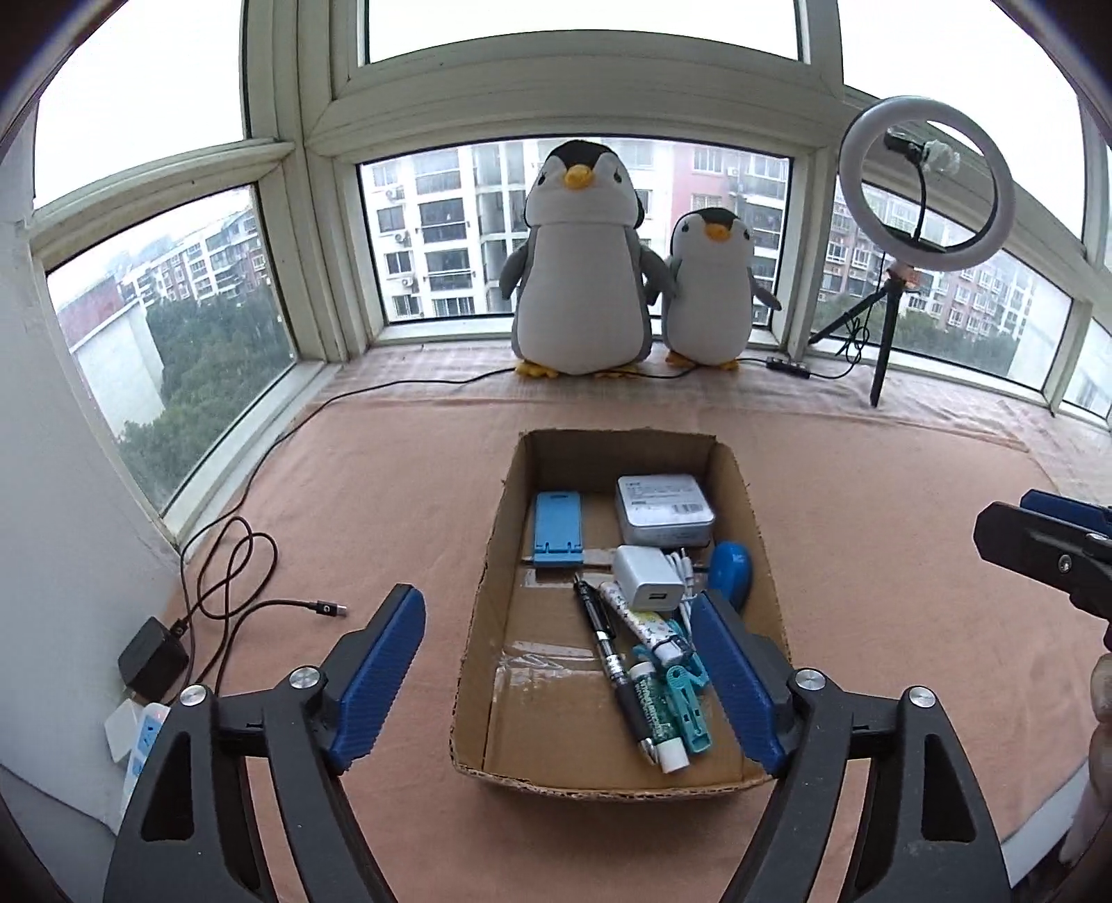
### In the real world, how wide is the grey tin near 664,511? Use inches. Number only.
2.8

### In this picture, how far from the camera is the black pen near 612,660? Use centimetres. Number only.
24.7

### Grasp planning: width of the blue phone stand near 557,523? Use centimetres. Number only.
3.9

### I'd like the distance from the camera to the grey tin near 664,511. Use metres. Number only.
0.311

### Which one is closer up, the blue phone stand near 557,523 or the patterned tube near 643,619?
patterned tube

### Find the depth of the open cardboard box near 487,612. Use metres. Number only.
0.247

